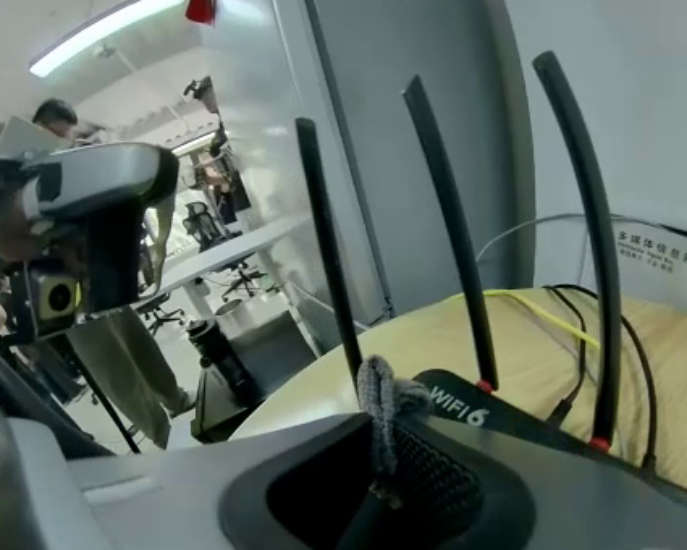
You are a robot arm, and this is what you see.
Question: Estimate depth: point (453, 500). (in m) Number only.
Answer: 0.052

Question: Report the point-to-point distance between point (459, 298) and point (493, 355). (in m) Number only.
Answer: 0.166

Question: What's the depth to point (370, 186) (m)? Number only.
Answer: 0.314

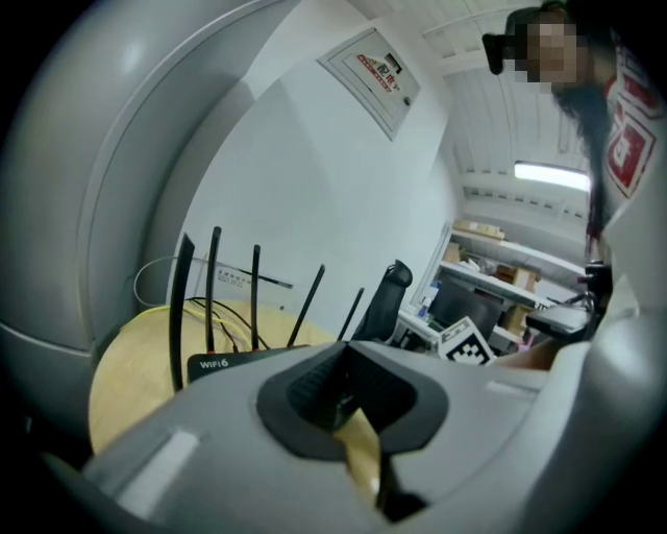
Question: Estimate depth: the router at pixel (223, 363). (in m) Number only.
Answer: 0.175

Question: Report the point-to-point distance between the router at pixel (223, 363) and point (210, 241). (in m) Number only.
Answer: 0.344

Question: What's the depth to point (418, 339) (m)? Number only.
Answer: 1.360

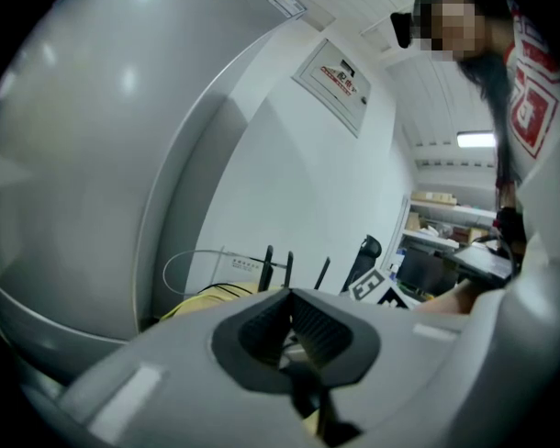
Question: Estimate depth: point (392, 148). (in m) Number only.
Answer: 1.138

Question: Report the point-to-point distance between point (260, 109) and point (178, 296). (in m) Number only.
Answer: 0.894

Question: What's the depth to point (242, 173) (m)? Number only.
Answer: 0.450

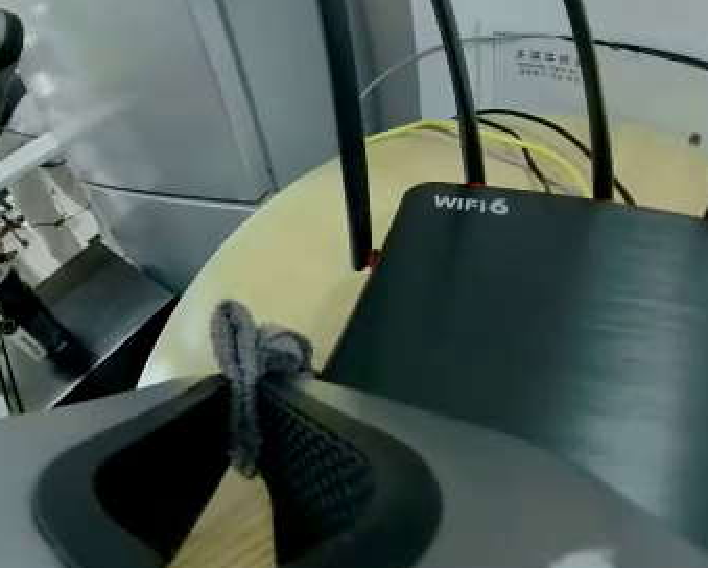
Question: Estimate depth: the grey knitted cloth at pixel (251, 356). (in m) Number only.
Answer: 0.106

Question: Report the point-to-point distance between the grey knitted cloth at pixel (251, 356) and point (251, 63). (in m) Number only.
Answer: 0.303

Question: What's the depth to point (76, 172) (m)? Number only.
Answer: 0.430

